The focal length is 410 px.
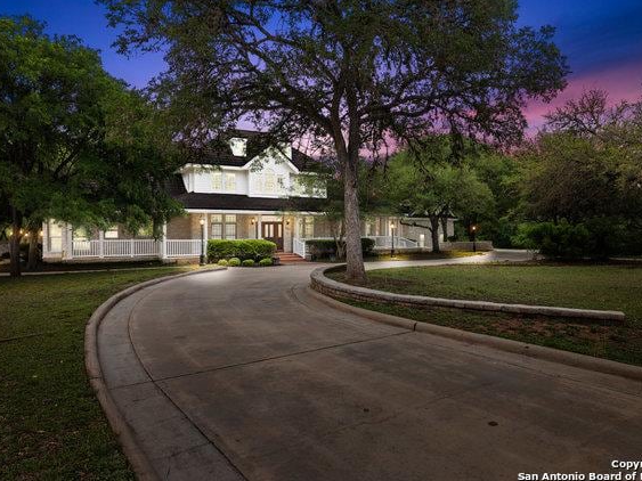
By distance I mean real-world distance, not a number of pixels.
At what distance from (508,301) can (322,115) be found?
8.09 metres

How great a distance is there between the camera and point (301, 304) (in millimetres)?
10437

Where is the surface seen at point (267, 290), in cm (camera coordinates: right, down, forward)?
(-170, 158, 1322)

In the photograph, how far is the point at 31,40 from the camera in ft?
51.8

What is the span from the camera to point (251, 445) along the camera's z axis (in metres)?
3.50

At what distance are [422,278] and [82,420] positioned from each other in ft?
38.0

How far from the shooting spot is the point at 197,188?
28850mm

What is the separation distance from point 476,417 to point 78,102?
58.7 ft

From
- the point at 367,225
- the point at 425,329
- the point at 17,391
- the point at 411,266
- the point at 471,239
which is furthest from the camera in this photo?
the point at 471,239

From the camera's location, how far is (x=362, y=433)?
3647 mm

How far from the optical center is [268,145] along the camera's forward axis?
1638 centimetres

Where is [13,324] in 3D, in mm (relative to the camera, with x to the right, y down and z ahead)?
(-6010, 1640, 8288)

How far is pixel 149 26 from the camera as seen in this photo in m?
11.0

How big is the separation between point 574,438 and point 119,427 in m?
4.03

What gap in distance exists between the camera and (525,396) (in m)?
4.44

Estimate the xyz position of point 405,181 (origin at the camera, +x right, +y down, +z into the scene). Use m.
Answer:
(6.00, -4.16, 29.04)

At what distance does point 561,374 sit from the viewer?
5145mm

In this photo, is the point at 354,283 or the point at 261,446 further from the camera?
the point at 354,283

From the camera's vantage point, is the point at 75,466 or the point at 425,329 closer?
the point at 75,466

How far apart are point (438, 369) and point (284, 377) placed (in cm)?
200

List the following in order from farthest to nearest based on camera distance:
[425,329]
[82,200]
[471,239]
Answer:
[471,239]
[82,200]
[425,329]

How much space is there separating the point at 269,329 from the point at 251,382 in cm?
278

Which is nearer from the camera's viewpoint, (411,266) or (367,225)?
(411,266)
